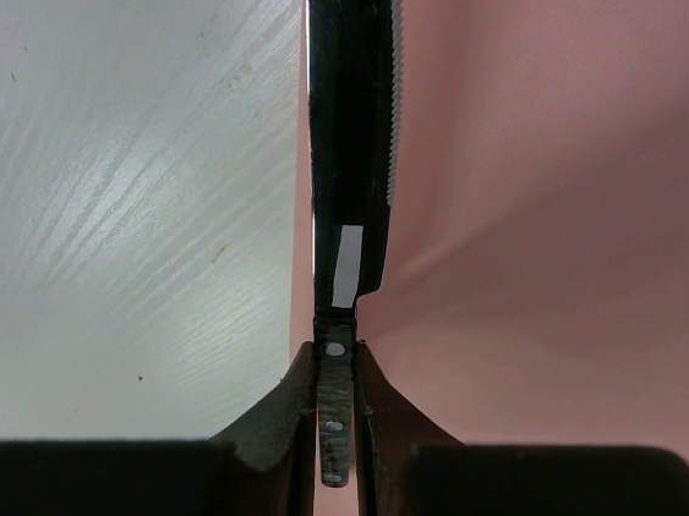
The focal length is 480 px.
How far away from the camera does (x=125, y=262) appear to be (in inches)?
7.34

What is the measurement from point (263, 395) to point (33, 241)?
0.16 meters

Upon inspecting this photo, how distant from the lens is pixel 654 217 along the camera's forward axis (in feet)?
0.39

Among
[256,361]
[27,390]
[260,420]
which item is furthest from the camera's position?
[27,390]

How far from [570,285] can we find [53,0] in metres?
0.17

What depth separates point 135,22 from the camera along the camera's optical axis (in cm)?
12.8

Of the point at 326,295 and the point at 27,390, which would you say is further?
the point at 27,390

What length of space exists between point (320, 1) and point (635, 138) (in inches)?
3.14

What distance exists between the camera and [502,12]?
0.10 metres

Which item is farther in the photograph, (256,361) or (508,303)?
(256,361)

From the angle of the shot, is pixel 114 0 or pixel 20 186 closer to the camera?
pixel 114 0

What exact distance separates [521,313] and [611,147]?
0.183 ft

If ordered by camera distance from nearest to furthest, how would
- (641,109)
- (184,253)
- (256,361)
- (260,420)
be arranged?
(260,420), (641,109), (184,253), (256,361)

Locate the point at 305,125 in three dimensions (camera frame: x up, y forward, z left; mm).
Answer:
(36, 131, 11)

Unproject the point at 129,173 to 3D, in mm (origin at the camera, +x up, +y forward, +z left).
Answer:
(29, 159, 72)

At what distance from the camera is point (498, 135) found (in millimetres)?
117

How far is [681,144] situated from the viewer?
0.352 ft

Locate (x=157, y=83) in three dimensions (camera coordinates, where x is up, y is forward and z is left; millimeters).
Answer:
(50, 137, 54)

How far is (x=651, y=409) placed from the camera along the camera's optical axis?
6.05 inches

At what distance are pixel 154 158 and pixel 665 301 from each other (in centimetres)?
15.7

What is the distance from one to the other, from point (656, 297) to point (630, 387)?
0.120ft

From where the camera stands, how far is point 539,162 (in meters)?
0.12

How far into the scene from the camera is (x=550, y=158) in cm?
11.7
